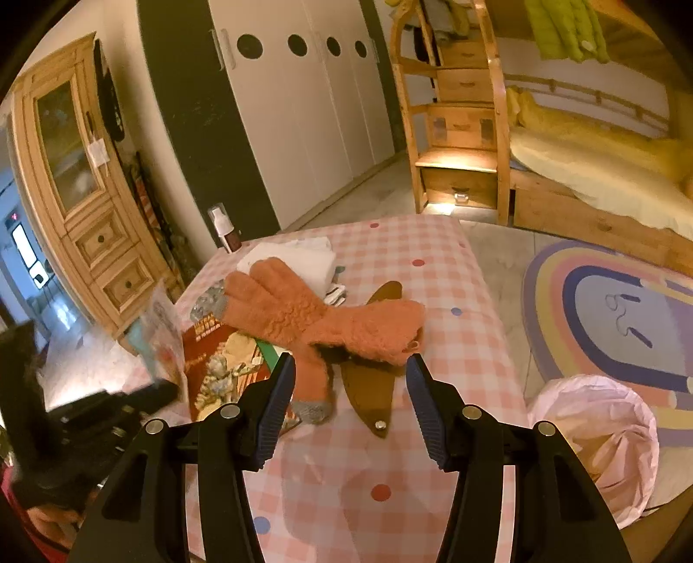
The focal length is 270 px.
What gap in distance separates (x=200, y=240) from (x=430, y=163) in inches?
45.92

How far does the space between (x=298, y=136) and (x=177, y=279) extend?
99.4 cm

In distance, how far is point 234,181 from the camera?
105.9 centimetres

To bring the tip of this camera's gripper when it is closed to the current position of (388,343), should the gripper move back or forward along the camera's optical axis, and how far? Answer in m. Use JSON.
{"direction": "forward", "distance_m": 0.035}

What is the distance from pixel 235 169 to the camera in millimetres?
1045

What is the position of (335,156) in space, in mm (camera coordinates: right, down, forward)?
(-96, -911, 1587)

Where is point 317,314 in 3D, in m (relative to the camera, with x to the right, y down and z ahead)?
(-0.029, 0.017, 0.234)

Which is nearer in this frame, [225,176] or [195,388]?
[195,388]

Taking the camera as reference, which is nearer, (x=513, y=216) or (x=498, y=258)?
(x=498, y=258)

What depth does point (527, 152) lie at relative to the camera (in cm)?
79.6

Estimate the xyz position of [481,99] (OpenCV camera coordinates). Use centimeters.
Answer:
(84.3, -126.0, 122.1)

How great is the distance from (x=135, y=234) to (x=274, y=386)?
1.221 m

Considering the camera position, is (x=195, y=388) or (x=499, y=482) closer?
(x=499, y=482)

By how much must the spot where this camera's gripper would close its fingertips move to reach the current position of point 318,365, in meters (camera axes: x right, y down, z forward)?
(-0.025, 0.016, 0.065)

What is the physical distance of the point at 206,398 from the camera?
19.1 cm

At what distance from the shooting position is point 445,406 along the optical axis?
2.97 inches

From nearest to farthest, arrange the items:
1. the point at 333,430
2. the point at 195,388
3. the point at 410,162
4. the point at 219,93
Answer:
1. the point at 333,430
2. the point at 195,388
3. the point at 219,93
4. the point at 410,162

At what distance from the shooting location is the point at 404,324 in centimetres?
17.6

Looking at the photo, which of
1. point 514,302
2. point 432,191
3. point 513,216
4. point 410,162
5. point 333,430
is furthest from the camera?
point 432,191

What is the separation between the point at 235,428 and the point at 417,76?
9.138 feet

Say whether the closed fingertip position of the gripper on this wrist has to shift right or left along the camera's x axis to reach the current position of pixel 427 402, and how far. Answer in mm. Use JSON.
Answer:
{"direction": "right", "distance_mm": 25}

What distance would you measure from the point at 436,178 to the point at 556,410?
1257mm

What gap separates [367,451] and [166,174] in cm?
130.8

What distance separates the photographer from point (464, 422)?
0.067m

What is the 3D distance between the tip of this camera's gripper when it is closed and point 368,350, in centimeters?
3.9

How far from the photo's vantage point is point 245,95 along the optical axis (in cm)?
92.9

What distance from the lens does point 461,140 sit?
1219 mm
